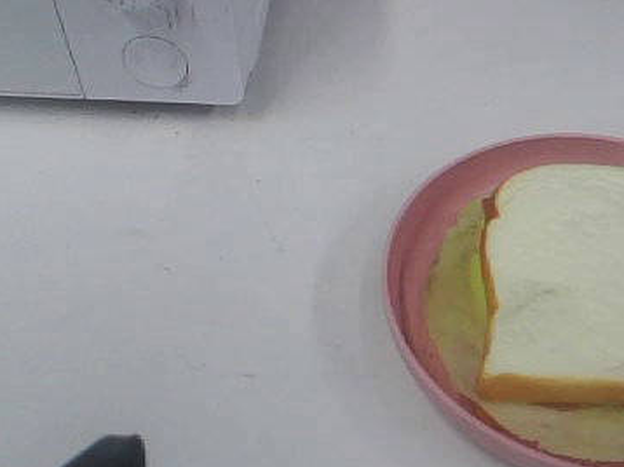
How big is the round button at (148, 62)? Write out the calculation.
Real size: about 3.5 cm
Edges: (124, 62), (185, 62)
Size in the image = 185 - 124 = 61 px
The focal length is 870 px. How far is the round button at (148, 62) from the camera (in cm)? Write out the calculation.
Distance = focal length * real size / size in the image = 870 * 3.5 / 61 = 49.9 cm
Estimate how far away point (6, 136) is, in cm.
52.2
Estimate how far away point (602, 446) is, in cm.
38.2
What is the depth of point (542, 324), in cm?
38.2
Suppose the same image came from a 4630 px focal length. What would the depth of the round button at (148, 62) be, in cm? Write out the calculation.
Distance = focal length * real size / size in the image = 4630 * 3.5 / 61 = 265.7 cm
